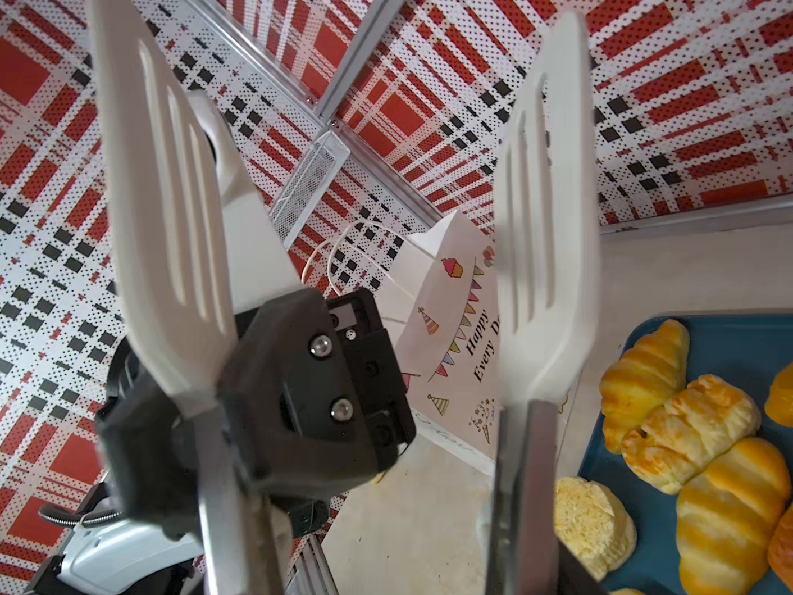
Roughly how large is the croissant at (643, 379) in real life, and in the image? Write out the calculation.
Actual span ≈ 12.3 cm
Opposite edges: (604, 419), (689, 335)
Span in the image = √((689 − 604)² + (419 − 335)²) = 120 px
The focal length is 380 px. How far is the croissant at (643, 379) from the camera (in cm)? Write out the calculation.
Depth = focal length × actual span ÷ span in the image = 380 × 12.3 ÷ 120 = 39.0 cm
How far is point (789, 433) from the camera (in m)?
0.32
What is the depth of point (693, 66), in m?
0.39
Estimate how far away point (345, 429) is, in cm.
12.4
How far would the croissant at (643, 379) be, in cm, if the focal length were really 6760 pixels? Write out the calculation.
Depth = focal length × actual span ÷ span in the image = 6760 × 12.3 ÷ 120 = 692.9 cm
